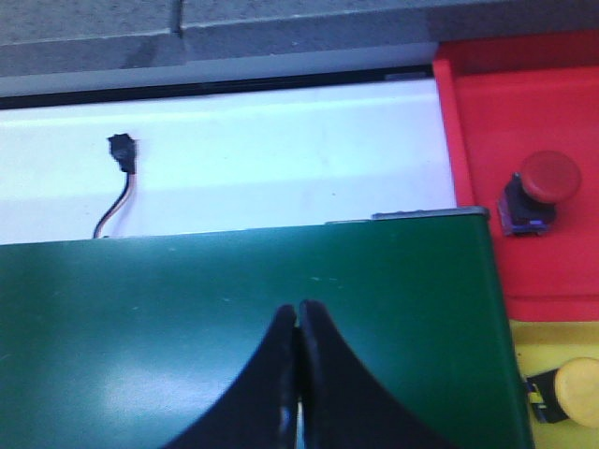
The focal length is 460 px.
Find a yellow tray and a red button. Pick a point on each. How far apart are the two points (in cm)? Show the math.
Yellow tray: pixel (525, 339), depth ≈ 33.0 cm
Red button: pixel (547, 178), depth ≈ 30.5 cm
Gap in the image plane ≈ 11.2 cm
Depth gap = 33.0 − 30.5 = 2.5 cm
Distance = √(gap in the image plane² + depth gap²) = √(11.2² + 2.5²) = 11.5 cm
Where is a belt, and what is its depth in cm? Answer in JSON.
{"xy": [140, 308], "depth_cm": 31.2}
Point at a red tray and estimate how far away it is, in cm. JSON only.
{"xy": [477, 121], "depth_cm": 41.3}
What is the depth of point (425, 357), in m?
0.279
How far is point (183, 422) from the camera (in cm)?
28.1
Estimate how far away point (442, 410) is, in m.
0.267
